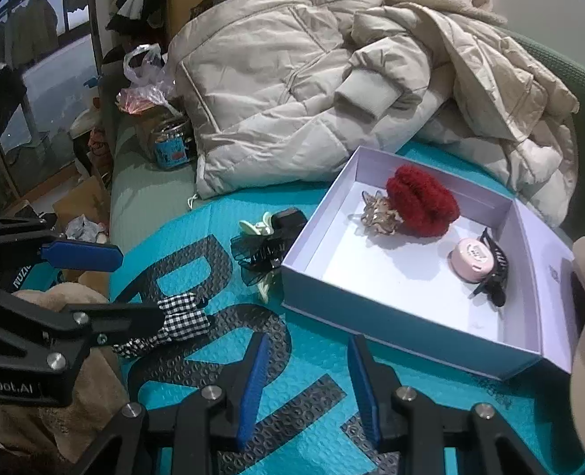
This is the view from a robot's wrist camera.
[request] From the camera's point of view, is the spot at x=479, y=305 more than 10 centimetres away? Return a boolean.
[reply] True
[request] Could you estimate how far the spot at x=427, y=118 is from the camera? (Unit: centimetres)
[reply] 33.7
[request] The spot at x=93, y=304 is how far from the camera? (Unit: centimetres)
[reply] 9.1
[request] Range to the spot at x=511, y=186? (Unit: centimetres)
[reply] 32.4
[request] Say the depth of the spot at x=394, y=163. (Unit: centimetres)
[reply] 33.2
